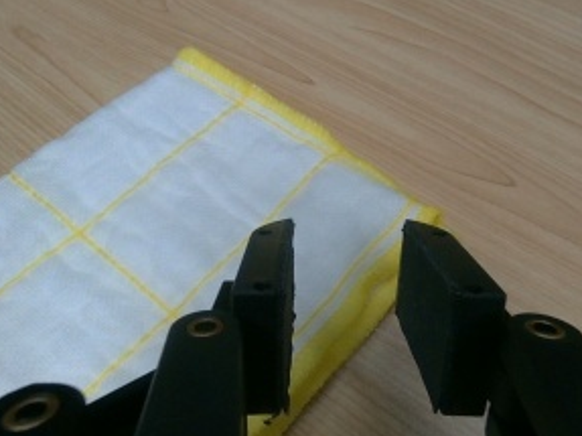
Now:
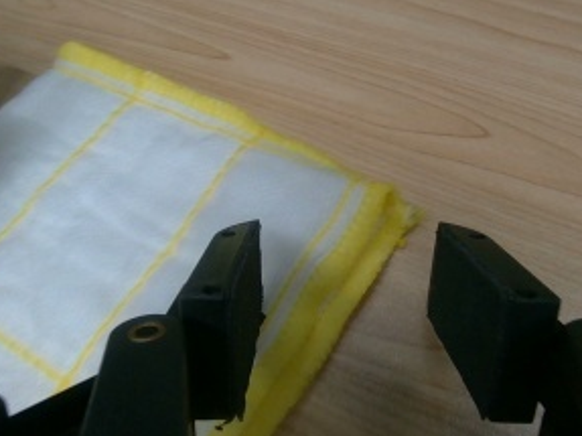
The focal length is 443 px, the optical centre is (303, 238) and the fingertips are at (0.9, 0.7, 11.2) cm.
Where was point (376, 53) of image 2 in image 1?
[433, 103]
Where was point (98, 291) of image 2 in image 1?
[205, 249]
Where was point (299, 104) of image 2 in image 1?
[370, 133]
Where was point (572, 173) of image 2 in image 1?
[574, 226]
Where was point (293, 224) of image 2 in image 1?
[363, 224]
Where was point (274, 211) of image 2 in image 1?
[350, 211]
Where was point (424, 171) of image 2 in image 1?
[461, 204]
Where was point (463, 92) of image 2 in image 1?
[499, 147]
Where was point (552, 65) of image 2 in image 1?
[571, 139]
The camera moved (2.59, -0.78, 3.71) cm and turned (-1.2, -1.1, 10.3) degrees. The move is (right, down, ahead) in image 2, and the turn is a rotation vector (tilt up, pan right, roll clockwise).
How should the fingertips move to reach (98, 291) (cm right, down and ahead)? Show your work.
In image 1: (205, 249)
Lens distortion: small
With the camera's turn undone = (205, 249) rotated by (1.2, 1.1, -10.3) degrees = (217, 256)
Parallax in x = 217 − 98 = 119 px
Pixels from centre = 217 − 303 = -86 px
Depth = (focal length × move right − pixels from centre × move ahead) / parallax = (443 × 2.59 − (-86) × 3.71) / 119 = (1147.37 − (-319.06)) / 119 = 1466.43 / 119 = 12.3 cm
Right of the camera = (x − centre x) × depth / focal length = (98 − 303) × 12.3 / 443 = -5.7 cm
Down from the camera = (y − centre y) × depth / focal length = (291 − 238) × 12.3 / 443 = 1.5 cm
From the fingertips = (right, down, depth) − fingertips = (-5.7, 1.5, 12.3) − (0.9, 0.7, 11.2) = (-6.6, 0.8, 1.1) cm
Between the fingers? no
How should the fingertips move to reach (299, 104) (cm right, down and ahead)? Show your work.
In image 1: (370, 133)
Lens distortion: small
With the camera's turn undone = (370, 133) rotated by (1.2, 1.1, -10.3) degrees = (358, 112)
Parallax in x = 358 − 299 = 59 px
Pixels from centre = 358 − 303 = 55 px
Depth = (focal length × move right − pixels from centre × move ahead) / parallax = (443 × 2.59 − 55 × 3.71) / 59 = (1147.37 − 204.05) / 59 = 943.32 / 59 = 16.0 cm
Right of the camera = (x − centre x) × depth / focal length = (299 − 303) × 16.0 / 443 = -0.1 cm
Down from the camera = (y − centre y) × depth / focal length = (104 − 238) × 16.0 / 443 = -4.8 cm
From the fingertips = (right, down, depth) − fingertips = (-0.1, -4.8, 16.0) − (0.9, 0.7, 11.2) = (-1.0, -5.5, 4.8) cm
Between the fingers? no
